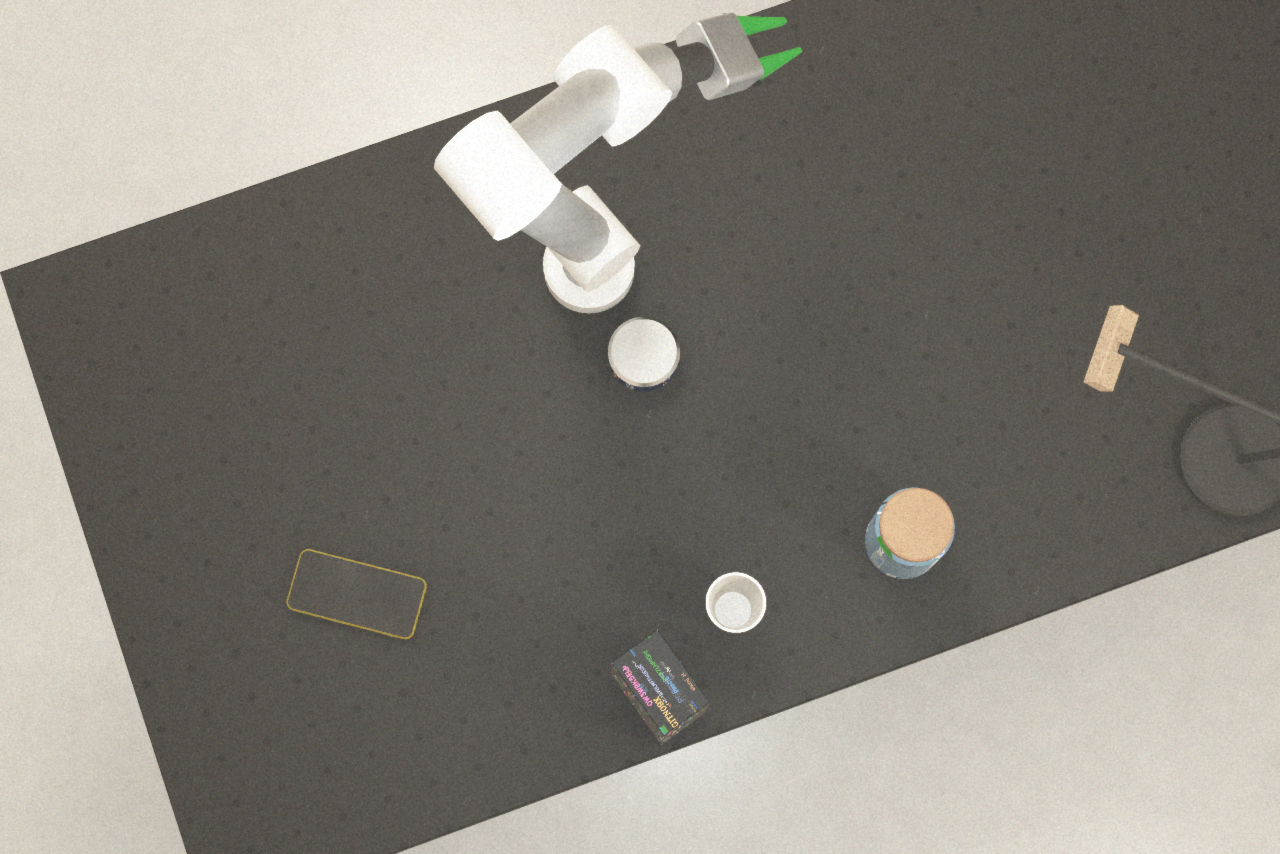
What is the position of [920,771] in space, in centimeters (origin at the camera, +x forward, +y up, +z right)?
(342.7, -51.2, 41.7)

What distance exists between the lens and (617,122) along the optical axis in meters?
2.291

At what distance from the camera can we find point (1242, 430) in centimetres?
271.4

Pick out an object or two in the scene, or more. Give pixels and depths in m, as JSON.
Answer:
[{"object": "jar", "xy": [909, 533], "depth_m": 2.568}, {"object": "box", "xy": [659, 687], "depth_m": 2.504}]

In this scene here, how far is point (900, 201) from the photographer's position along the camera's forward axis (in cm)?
278.4

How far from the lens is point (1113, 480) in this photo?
2.720 metres

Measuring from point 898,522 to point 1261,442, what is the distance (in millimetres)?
473

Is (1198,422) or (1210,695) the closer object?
(1198,422)

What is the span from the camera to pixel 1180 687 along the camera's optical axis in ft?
11.333

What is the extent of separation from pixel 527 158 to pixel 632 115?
18.6 centimetres

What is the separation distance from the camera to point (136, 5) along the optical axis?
364.9 centimetres

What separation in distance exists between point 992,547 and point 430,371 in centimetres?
69.5

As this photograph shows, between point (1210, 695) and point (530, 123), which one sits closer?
point (530, 123)

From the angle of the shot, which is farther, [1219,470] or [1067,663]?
[1067,663]

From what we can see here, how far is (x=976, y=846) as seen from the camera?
11.177 ft

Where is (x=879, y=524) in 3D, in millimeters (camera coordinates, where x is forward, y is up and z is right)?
(2579, -109, 268)

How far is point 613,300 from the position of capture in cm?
272.5

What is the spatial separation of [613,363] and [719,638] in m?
0.345
